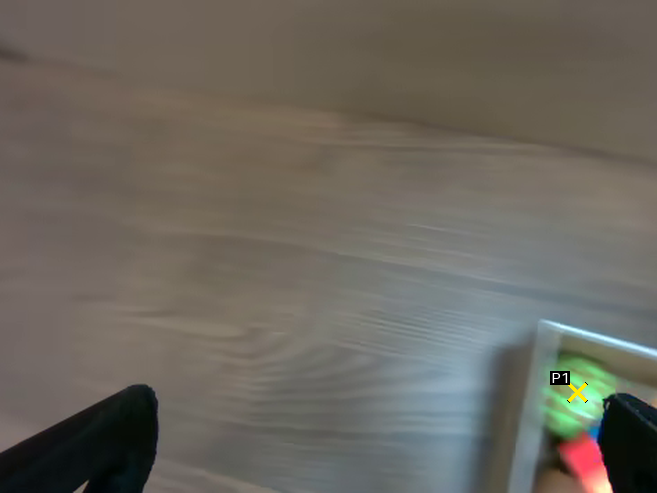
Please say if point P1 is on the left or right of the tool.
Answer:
Point P1 lies to the gripper's right.
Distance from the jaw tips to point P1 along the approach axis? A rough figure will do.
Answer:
The fingertips would draw even with point P1 after a forward move of 18 cm.
